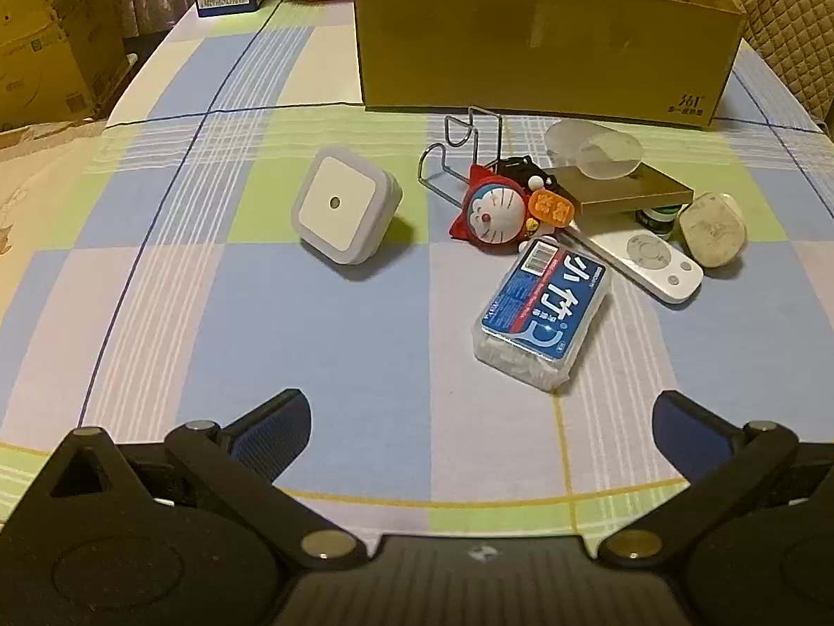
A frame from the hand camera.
[request] Sweeping a vertical line from the image's left edge toward its right, would it reach the Doraemon toy before the white square night light?
[reply] no
[request] If you ran np.flipud on the photo, which side would the beige plug appear on, left or right?
[reply] right
[request] Would choosing the white square night light be an error if the request was for whichever of the white square night light and the white remote is further right in the image?
[reply] yes
[request] Rotating the image by a full turn, which half holds the white remote, left or right?
[reply] right
